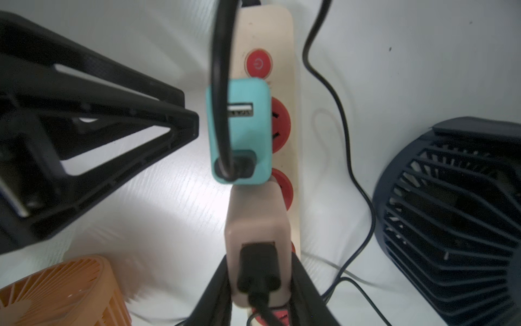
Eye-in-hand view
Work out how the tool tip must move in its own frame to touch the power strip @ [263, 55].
right by 0.2 centimetres / up by 9.2 centimetres / forward by 6.2 centimetres
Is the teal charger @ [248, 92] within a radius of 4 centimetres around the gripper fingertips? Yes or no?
no
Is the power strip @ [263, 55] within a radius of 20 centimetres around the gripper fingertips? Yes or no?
yes
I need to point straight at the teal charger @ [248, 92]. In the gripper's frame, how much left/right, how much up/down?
left by 0.4 centimetres / up by 7.9 centimetres
